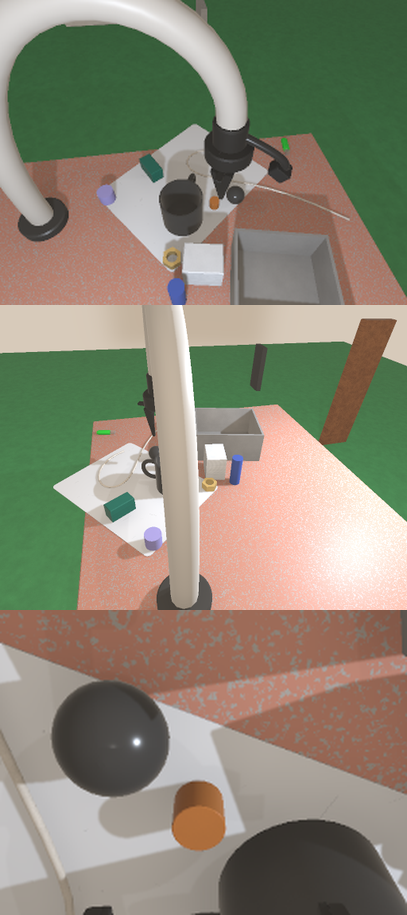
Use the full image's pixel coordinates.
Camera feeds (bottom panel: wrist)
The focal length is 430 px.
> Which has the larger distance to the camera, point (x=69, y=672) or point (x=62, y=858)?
point (x=62, y=858)
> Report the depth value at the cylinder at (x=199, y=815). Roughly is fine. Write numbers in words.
seventeen centimetres
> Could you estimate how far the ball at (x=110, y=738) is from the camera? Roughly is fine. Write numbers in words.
thirteen centimetres
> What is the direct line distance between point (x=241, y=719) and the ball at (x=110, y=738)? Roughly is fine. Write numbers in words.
six centimetres
